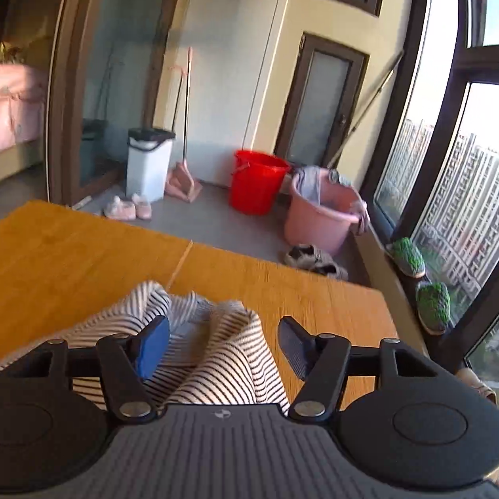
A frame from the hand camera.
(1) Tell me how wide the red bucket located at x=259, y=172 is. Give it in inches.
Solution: 11.2 in.
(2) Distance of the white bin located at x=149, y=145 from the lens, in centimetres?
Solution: 136.8 cm.
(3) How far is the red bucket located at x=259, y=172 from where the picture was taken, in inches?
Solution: 62.0 in.
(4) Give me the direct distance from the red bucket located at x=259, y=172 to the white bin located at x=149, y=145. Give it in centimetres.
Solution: 60.9 cm.
